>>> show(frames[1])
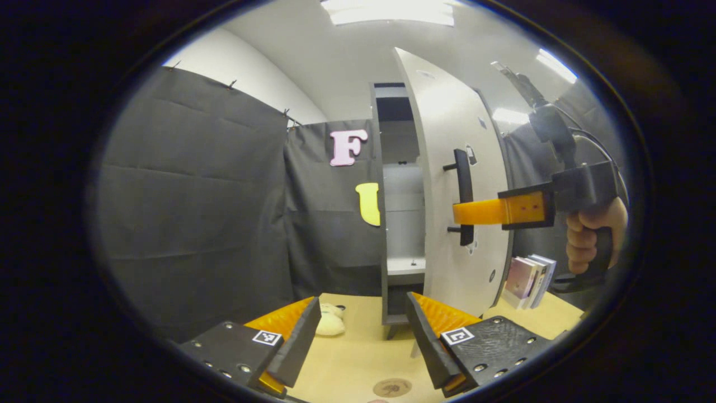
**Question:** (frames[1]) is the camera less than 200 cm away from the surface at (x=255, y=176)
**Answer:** Yes

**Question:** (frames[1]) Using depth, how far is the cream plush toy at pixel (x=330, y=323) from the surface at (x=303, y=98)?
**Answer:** Straight-line distance, the cream plush toy at pixel (x=330, y=323) to the surface at (x=303, y=98): 337.2 cm.

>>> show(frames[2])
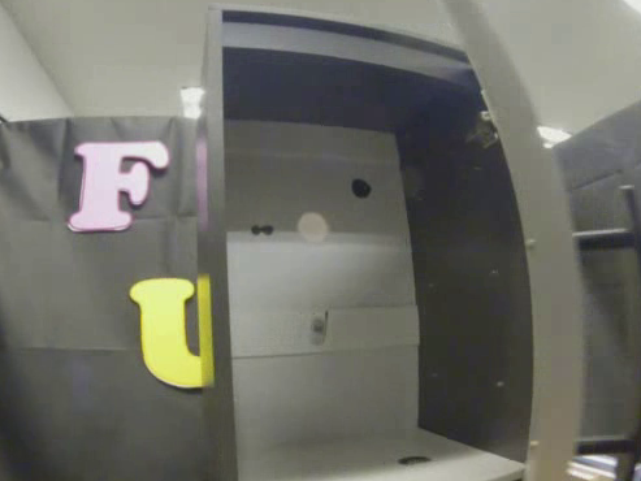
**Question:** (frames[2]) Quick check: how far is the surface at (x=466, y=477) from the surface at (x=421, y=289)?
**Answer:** A string stretched from the surface at (x=466, y=477) to the surface at (x=421, y=289) would measure 40.9 cm.

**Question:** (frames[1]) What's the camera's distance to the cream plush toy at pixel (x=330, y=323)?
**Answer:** The range from the camera to the cream plush toy at pixel (x=330, y=323) is 49.3 cm.

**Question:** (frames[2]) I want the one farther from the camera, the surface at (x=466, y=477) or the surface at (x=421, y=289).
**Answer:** Depth comparison of the surface at (x=466, y=477) and the surface at (x=421, y=289): the farther is the surface at (x=421, y=289).

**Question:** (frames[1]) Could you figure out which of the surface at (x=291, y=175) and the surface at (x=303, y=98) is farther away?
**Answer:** For the surface at (x=291, y=175) versus the surface at (x=303, y=98), the deeper object is the surface at (x=303, y=98).

